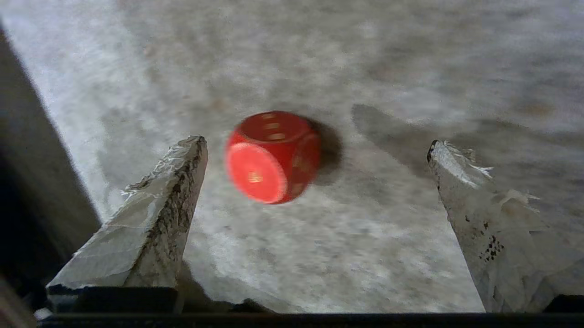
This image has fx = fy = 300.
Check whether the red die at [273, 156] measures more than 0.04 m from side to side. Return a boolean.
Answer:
True
